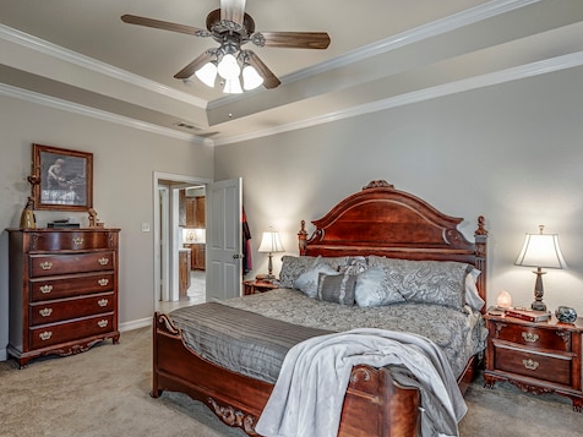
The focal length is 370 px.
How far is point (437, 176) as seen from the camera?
12.4 feet

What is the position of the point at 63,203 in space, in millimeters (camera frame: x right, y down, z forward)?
(-2541, -161, 4113)

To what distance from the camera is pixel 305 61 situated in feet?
12.2

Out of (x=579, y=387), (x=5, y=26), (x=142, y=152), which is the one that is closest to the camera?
(x=579, y=387)

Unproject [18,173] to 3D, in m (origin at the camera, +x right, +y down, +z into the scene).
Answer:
(-2.81, -0.47, 3.82)

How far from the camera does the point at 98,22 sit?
121 inches

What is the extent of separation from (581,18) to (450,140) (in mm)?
1347

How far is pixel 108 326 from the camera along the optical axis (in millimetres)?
4039

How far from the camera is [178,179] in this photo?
5354 millimetres

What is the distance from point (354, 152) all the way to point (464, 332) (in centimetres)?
238

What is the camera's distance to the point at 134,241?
483 centimetres

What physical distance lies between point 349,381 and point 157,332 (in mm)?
1688

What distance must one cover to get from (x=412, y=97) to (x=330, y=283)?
2.14 m

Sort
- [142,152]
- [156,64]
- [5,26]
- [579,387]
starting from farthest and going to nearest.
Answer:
1. [142,152]
2. [156,64]
3. [5,26]
4. [579,387]

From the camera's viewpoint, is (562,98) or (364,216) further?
(364,216)

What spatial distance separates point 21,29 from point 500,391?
4976mm

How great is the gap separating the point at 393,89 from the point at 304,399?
10.0 ft

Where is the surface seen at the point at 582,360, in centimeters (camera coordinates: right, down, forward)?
(221, 108, 282)

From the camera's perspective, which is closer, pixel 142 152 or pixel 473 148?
pixel 473 148

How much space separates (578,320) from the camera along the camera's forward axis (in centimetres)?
289

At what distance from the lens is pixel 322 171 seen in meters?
4.64

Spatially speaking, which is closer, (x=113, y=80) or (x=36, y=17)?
(x=36, y=17)

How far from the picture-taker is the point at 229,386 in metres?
2.26
